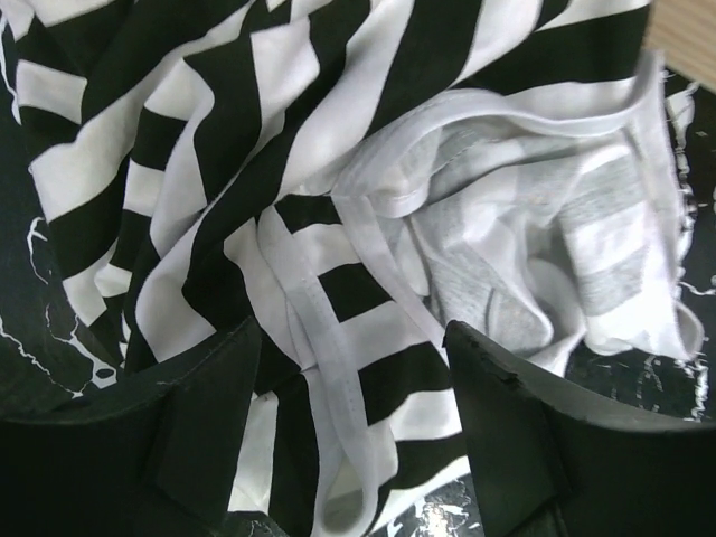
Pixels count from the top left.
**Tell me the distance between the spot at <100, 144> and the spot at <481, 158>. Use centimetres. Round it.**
It's about 13 centimetres.

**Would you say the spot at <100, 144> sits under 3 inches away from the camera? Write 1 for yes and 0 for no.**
0

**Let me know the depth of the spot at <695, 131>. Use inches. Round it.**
It's about 9 inches away.

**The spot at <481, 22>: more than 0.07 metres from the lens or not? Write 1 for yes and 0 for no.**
1

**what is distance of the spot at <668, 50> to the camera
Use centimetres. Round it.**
It's 20 centimetres away.

